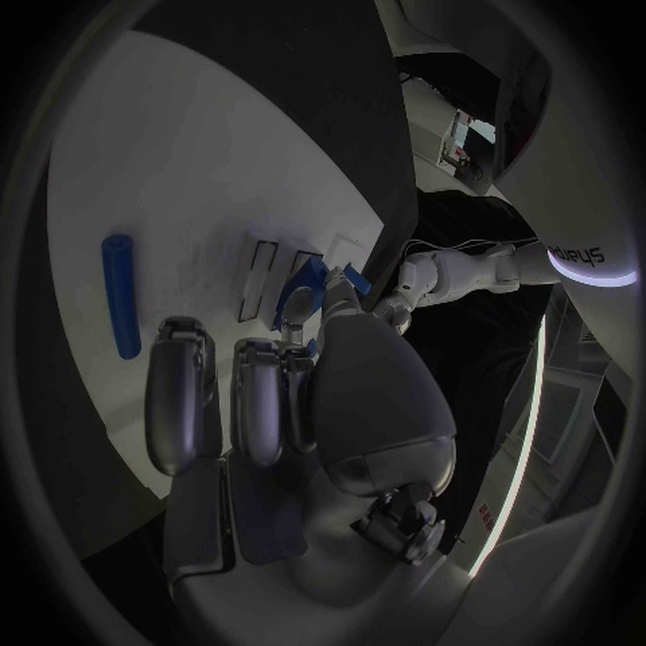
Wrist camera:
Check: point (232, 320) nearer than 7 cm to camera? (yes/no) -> No.
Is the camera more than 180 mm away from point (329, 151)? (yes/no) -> No.
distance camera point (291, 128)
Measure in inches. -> 3.6 in.
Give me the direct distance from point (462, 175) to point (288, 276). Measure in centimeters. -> 183.6 cm.
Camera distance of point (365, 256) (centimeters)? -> 31.8 cm.
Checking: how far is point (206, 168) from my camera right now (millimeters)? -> 68 mm.
